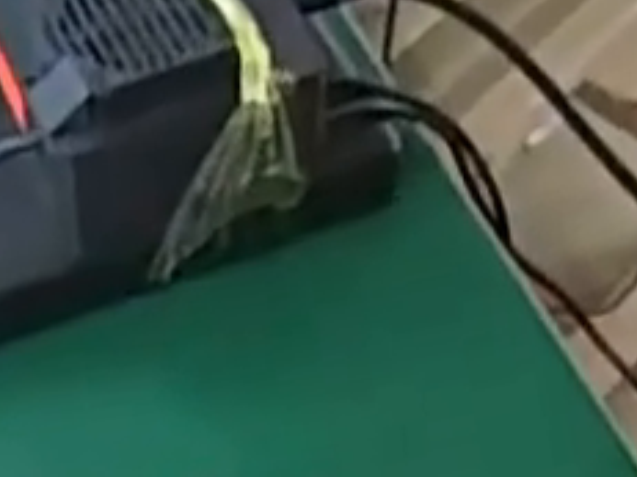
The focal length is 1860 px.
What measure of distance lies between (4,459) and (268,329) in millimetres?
85

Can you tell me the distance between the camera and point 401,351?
52.7 centimetres

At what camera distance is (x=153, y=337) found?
525 millimetres

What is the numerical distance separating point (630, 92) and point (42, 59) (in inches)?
33.16

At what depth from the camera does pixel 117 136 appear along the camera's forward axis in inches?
18.39

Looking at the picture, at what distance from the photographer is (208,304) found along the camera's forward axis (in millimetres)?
531

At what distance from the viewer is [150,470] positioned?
499mm

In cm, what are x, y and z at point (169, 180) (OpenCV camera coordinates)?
(-3.9, -1.5, 48.3)

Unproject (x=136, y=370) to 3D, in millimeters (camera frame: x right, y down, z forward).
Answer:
(-51, 37, 518)

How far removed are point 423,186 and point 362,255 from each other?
1.07 inches

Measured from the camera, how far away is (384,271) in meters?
0.541

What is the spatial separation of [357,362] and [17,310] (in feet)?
0.316

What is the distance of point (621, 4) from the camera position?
3.195 ft

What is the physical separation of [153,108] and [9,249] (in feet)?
0.181

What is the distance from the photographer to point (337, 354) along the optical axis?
527 millimetres

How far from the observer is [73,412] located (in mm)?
506

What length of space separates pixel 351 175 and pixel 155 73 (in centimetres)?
9.0

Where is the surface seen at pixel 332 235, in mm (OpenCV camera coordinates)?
(4, -1, 541)
